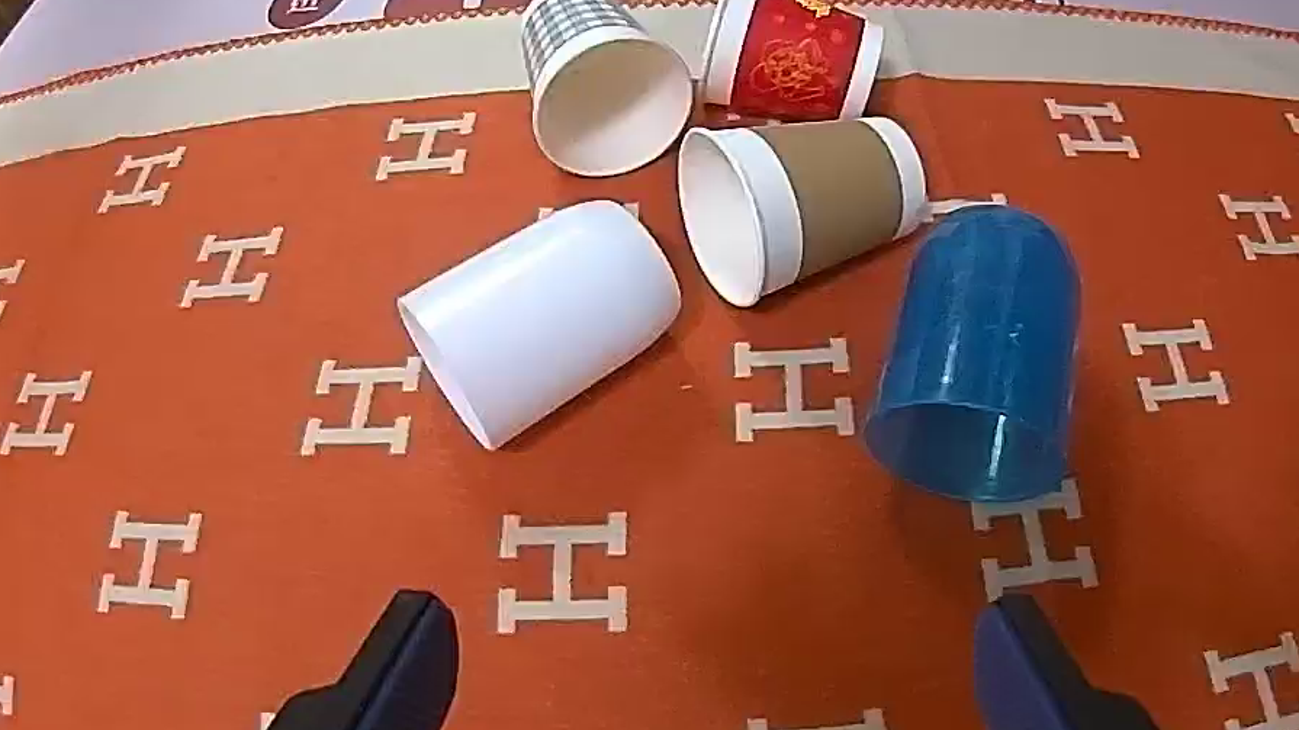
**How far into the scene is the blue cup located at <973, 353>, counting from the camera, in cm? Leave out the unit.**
29.5

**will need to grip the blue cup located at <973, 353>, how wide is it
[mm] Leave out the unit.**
67

